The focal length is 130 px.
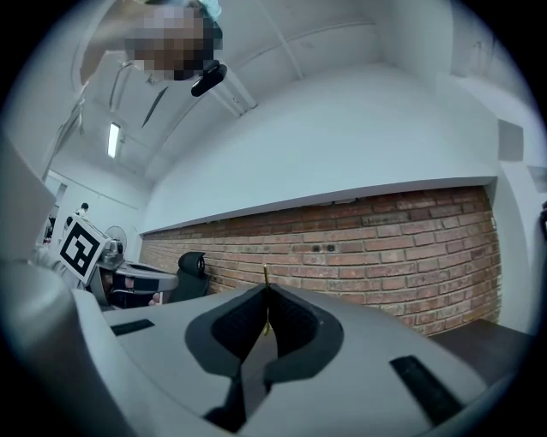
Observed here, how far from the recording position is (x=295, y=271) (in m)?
0.623

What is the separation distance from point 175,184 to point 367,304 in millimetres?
2421

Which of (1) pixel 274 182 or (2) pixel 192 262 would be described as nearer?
(1) pixel 274 182

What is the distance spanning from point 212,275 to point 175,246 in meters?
0.873

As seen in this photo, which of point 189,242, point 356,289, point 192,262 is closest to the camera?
point 356,289

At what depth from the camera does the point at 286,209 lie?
764 millimetres

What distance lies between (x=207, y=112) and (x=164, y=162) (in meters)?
1.868

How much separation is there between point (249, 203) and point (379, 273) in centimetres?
74.2

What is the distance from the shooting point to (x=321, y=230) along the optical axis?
24.66 inches

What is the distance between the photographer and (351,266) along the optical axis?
1.673 ft

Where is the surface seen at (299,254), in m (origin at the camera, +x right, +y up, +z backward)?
(0.134, -0.182, -0.642)

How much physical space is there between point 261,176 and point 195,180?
36.52 inches

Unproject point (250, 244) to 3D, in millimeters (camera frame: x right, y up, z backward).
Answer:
(-145, -167, -807)

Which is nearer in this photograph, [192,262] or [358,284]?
[358,284]

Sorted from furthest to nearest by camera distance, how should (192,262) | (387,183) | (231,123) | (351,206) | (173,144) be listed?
(173,144)
(231,123)
(192,262)
(351,206)
(387,183)

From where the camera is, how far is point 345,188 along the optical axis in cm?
50.5

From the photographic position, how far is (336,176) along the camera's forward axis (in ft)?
1.771

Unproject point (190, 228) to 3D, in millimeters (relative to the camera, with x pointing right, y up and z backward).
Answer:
(-896, -106, -1260)

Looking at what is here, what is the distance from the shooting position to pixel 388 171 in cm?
42.6

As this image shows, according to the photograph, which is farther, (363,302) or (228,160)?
(228,160)

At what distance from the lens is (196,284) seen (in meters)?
0.727

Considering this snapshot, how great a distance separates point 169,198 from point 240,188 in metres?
1.545

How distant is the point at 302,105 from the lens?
0.837 meters
